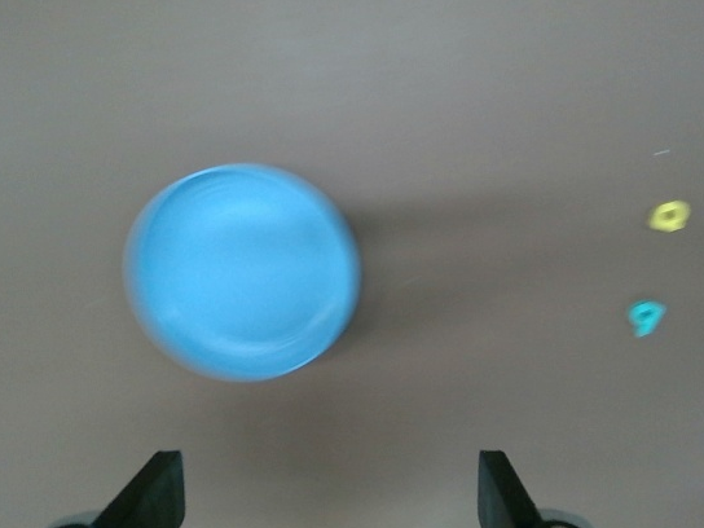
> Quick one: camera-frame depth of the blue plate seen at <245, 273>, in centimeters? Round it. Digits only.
46
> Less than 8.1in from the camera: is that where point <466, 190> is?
No.
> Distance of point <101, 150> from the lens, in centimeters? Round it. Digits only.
44
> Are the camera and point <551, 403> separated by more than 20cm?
Yes.
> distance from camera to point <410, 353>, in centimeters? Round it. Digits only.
49
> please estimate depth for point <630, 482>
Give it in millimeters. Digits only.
528
